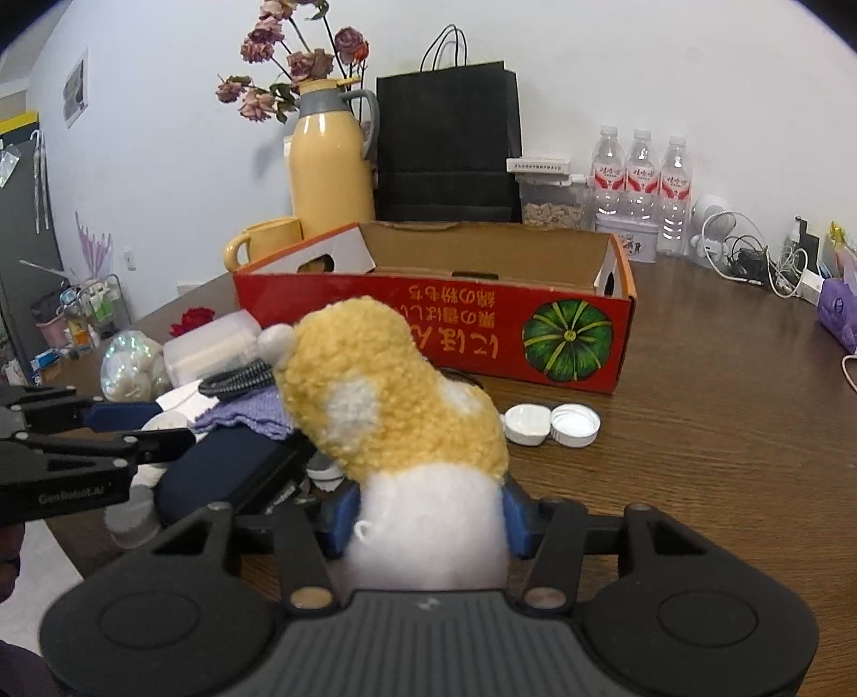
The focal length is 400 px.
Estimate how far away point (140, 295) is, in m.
1.395
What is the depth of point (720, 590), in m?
0.047
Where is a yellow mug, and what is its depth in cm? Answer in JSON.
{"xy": [263, 238], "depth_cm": 55.1}
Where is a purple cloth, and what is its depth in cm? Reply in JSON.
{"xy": [260, 410], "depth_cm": 17.6}
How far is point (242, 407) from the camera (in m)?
0.181
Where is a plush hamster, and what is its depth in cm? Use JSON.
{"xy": [421, 441], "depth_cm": 12.6}
